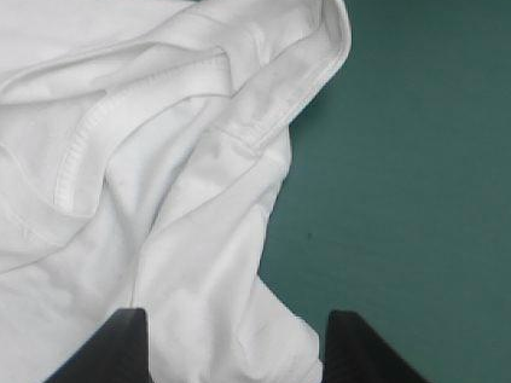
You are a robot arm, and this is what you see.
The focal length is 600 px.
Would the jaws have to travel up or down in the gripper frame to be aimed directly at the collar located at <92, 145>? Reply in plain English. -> For pointing at the collar located at <92, 145>, the required vertical shift in the gripper's own frame is down.
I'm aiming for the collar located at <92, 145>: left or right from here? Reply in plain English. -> In the photo, the collar located at <92, 145> is found to the left of the gripper.
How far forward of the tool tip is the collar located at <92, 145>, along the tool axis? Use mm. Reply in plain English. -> Measured along the approach axis, the fingertips are short of the collar located at <92, 145> by 236 mm.
